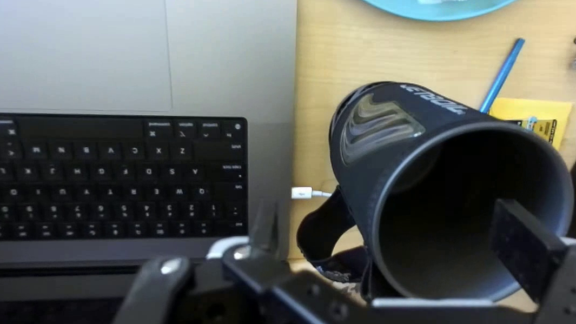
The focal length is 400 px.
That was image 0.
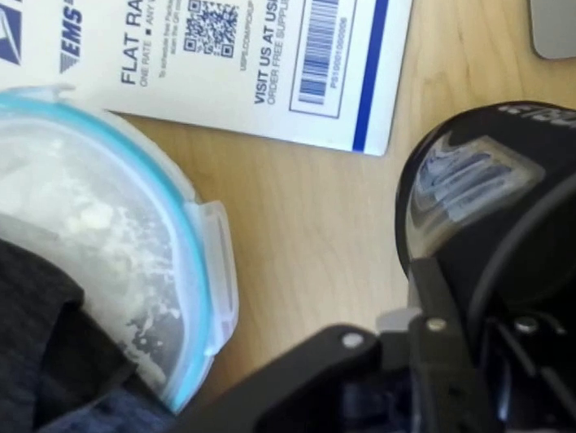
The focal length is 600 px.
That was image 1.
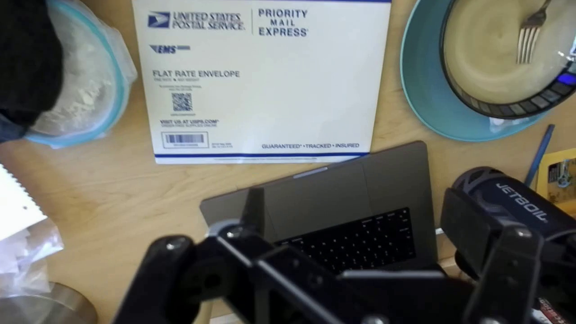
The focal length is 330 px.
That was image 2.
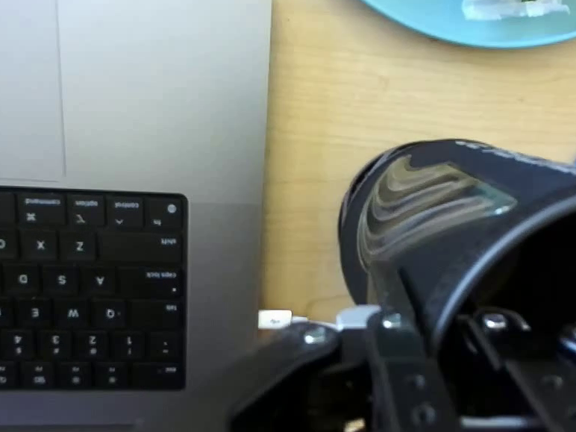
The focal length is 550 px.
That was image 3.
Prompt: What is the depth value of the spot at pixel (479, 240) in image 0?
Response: 222 millimetres

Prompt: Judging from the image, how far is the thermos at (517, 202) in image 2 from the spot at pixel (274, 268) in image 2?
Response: 448 millimetres

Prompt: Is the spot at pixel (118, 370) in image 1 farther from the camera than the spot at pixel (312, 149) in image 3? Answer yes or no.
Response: No

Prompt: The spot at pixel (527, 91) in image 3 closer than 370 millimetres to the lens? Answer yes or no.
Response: Yes

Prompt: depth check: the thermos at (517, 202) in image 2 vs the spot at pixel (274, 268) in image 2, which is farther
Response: The thermos at (517, 202) in image 2

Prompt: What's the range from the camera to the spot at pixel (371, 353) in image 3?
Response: 111 millimetres

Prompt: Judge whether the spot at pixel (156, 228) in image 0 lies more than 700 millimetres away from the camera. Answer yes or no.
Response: No

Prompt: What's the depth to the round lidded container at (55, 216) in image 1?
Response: 252 millimetres

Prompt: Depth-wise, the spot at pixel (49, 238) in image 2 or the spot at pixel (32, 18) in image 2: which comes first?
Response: The spot at pixel (32, 18) in image 2

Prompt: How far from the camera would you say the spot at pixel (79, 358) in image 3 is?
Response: 291 millimetres

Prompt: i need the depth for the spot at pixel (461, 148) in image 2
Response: 508 millimetres

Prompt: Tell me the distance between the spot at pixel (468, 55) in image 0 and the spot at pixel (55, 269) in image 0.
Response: 406 millimetres

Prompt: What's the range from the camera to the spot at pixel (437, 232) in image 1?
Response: 177 millimetres

